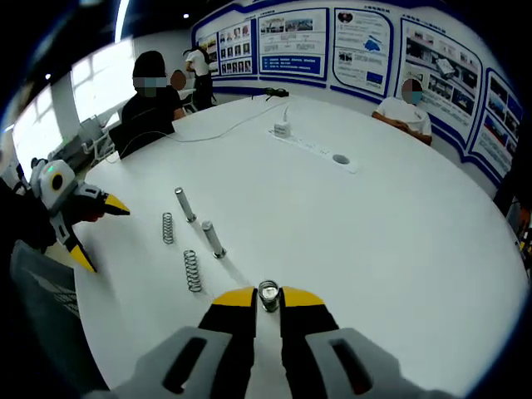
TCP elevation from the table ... 2 inches.
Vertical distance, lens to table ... 7 inches.
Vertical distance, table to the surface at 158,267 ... 0 inches.
